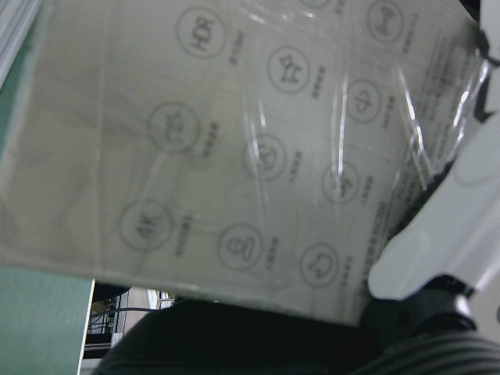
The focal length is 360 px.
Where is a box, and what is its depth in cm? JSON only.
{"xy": [234, 156], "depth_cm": 8.2}
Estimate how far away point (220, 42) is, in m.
0.08
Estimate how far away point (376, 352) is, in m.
0.09
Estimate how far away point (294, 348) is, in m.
0.09
